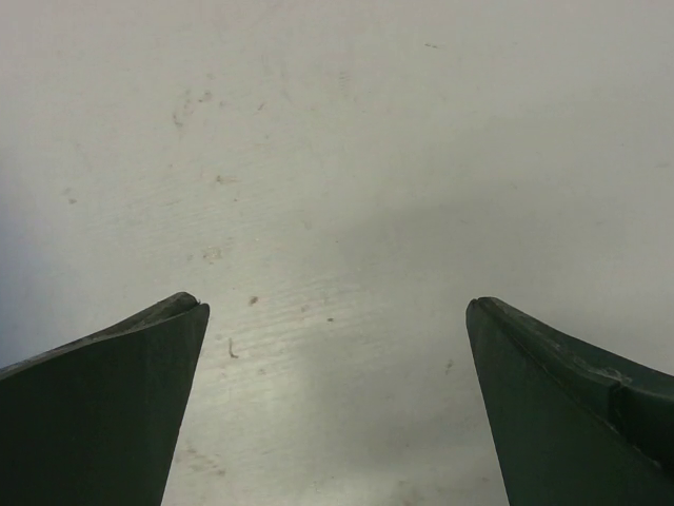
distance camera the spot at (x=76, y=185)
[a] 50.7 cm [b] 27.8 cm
b
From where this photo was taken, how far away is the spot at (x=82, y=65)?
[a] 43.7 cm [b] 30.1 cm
b
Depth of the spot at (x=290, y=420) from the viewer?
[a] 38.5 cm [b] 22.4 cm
b
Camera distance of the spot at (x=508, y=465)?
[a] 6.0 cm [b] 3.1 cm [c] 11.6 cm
c
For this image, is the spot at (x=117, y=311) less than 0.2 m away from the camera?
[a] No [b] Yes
a
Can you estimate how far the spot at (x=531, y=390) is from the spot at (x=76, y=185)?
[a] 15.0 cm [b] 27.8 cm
b
